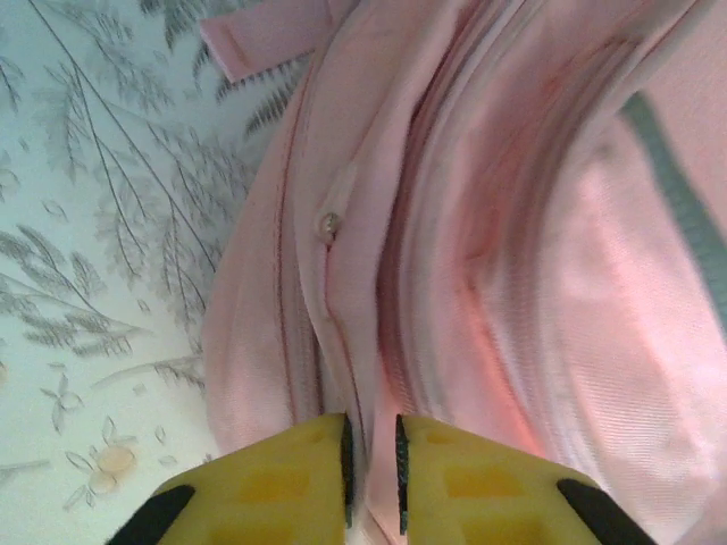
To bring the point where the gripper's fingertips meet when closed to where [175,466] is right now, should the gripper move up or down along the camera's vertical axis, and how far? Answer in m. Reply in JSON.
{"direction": "down", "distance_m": 0.048}

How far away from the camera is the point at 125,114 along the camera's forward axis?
0.17 m

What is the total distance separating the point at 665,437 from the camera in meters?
0.13

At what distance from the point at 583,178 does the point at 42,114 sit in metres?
0.18

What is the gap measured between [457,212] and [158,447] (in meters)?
0.16

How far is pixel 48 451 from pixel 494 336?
0.17 meters

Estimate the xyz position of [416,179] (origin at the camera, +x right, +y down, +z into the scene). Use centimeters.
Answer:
(1.2, -2.2, 10.6)

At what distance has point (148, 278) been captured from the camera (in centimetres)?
17.8

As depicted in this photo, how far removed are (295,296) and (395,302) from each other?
3.0 cm

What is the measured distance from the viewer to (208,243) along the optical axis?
0.619 ft

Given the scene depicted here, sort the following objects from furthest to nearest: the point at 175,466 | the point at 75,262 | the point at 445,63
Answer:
1. the point at 175,466
2. the point at 75,262
3. the point at 445,63

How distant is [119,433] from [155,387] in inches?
0.85

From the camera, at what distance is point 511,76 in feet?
0.36

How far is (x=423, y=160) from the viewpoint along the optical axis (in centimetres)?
10.6

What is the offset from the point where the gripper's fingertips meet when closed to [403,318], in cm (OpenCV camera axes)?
(0.7, -2.3, 1.3)

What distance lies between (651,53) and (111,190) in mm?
182

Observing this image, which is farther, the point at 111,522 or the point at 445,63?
the point at 111,522

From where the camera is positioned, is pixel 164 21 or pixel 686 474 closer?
pixel 686 474

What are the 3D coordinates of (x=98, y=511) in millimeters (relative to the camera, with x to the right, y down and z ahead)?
(-108, 95, 175)

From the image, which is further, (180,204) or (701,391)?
(180,204)

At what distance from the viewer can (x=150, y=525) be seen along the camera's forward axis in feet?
0.18

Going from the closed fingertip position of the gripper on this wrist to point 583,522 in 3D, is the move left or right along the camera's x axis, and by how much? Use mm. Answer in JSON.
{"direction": "right", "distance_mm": 25}

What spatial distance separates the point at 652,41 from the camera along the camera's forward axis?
10.9 centimetres

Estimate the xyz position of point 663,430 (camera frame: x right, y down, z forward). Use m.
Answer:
(0.088, 0.047, 0.129)

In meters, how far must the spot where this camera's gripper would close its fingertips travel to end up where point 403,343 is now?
0.02

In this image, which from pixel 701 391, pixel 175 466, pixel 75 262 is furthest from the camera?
pixel 175 466

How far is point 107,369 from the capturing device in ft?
0.57
